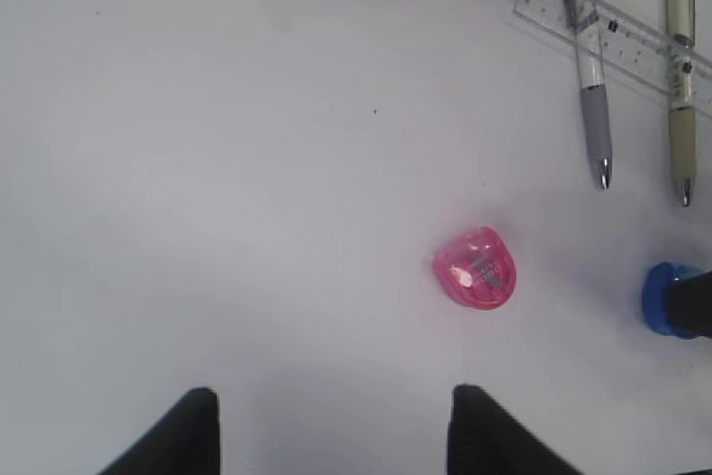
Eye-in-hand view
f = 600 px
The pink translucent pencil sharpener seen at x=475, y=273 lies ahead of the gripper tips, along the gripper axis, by 19.0 cm.
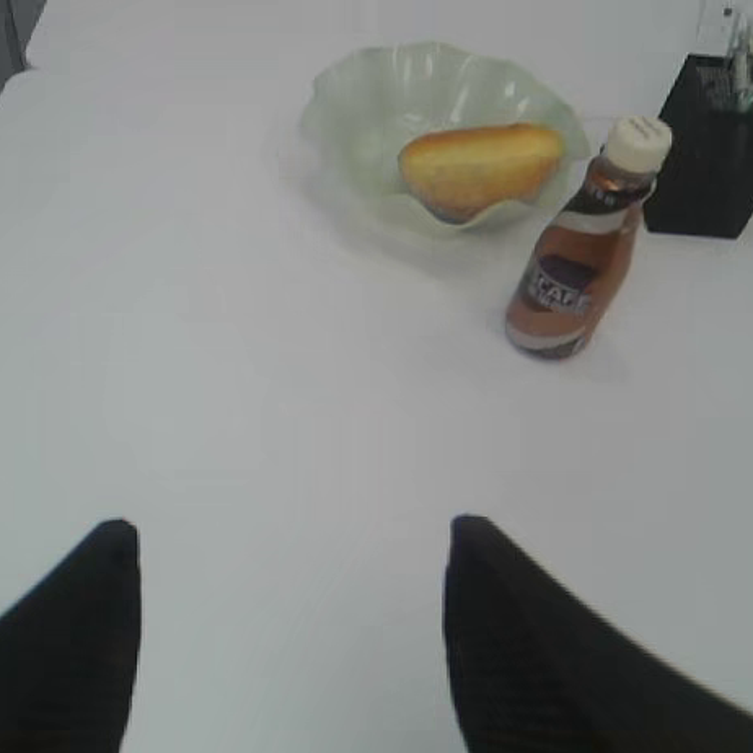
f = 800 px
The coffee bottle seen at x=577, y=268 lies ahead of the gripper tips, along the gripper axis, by 36.8 cm.
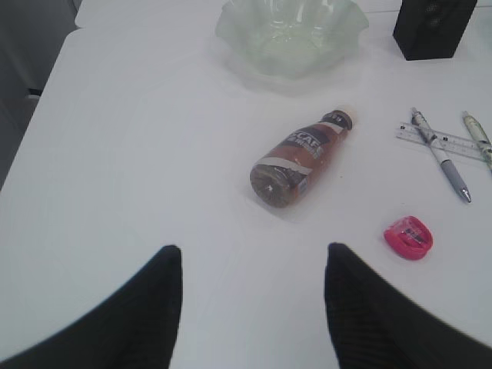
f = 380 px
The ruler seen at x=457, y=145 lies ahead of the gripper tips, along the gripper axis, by 33.2 cm.
